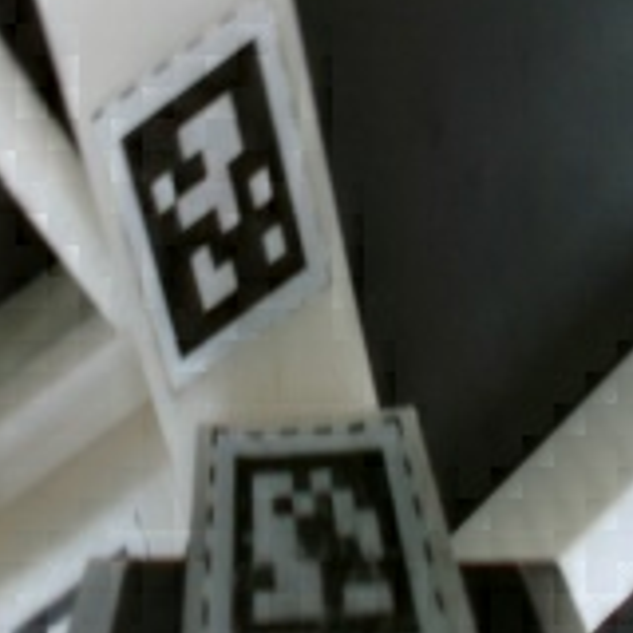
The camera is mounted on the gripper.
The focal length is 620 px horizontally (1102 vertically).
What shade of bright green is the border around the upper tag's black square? It's not green; it's pale grey or white.
what depth is pixel (57, 579) at
Tell me briefly. 99 millimeters from the camera.
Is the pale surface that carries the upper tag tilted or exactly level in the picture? It is tilted in the picture.
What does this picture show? A blurry close-up shows two black-and-white square-patterned tags, one on a tilted pale surface and one at the bottom centre, with a large dark area on the right.
